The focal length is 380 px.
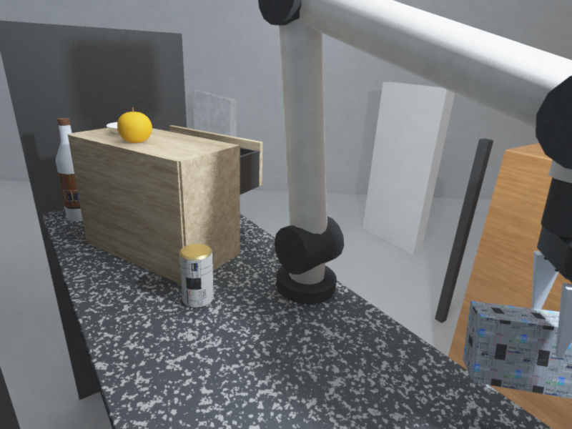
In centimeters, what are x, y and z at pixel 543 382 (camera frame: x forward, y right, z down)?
(50.5, 34.1, 22.2)

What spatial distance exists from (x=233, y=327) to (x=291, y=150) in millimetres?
369

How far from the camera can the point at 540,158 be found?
1238 mm

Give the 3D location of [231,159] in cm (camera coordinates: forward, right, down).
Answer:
(89.4, -12.8, -13.0)

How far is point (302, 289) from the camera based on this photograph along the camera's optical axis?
822mm

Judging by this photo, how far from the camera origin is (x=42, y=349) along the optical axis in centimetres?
194.4

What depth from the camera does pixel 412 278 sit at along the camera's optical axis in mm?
2741

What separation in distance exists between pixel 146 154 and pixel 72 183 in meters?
0.463

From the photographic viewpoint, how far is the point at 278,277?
2.841 feet

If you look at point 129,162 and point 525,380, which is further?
point 129,162

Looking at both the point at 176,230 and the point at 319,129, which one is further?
the point at 176,230

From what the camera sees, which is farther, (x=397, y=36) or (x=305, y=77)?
(x=305, y=77)

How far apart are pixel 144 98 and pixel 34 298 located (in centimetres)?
165.7

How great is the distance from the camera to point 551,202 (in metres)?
0.458

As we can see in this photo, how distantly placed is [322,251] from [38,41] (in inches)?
43.16

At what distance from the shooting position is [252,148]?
3.406ft

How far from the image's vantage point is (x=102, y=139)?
0.895 meters

